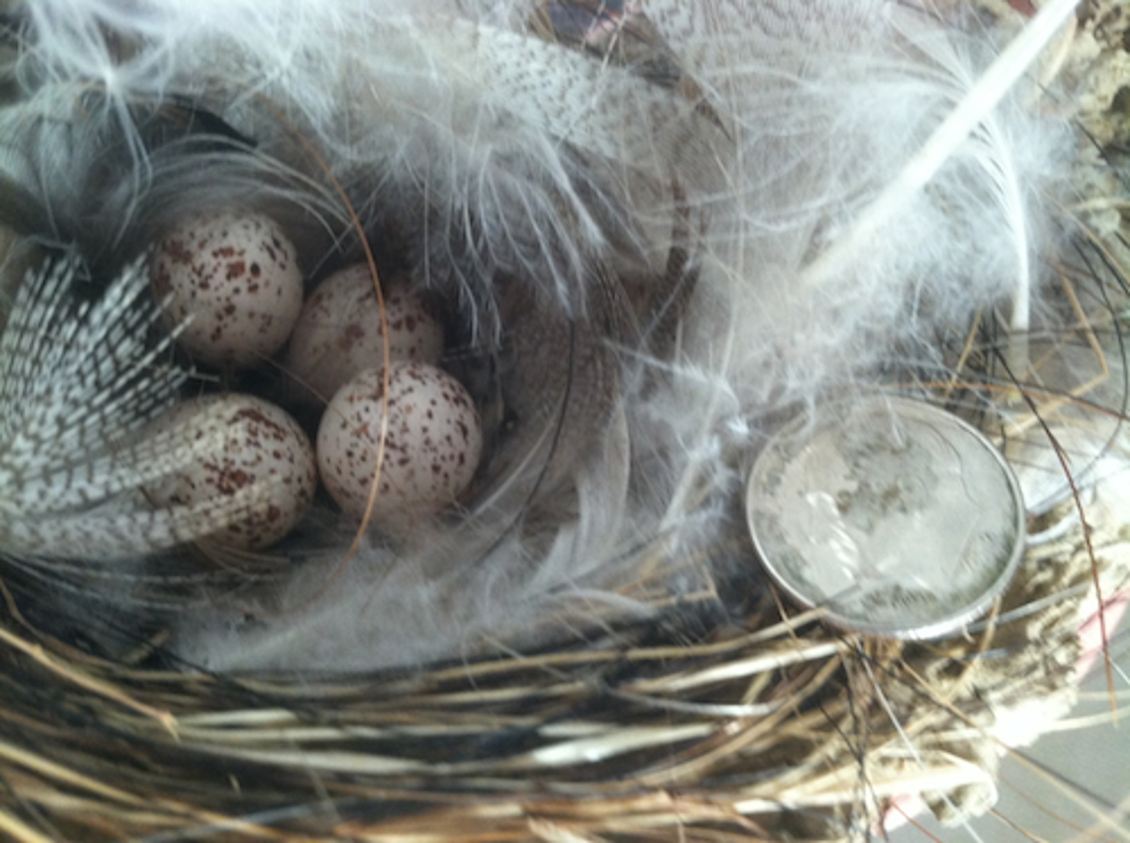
**Question:** How wide is the egg cluster, so I know how far to open the claw? Give it in cm. Round it.
**Answer:** 3 cm

**Question:** Would you say the circular object at (887, 516) is wider than 5 cm? True or false?
**Answer:** false

**Question:** Taking depth into account, what's the distance between the speckled egg at (245, 466) and the circular object at (887, 516)? Give it in cm. Round it.
**Answer:** 6 cm

**Question:** depth of the circular object at (887, 516)
Give it in cm. Round it.
**Answer:** 12 cm

**Question:** Estimate depth: the egg cluster. Give it in cm. Round it.
**Answer:** 13 cm

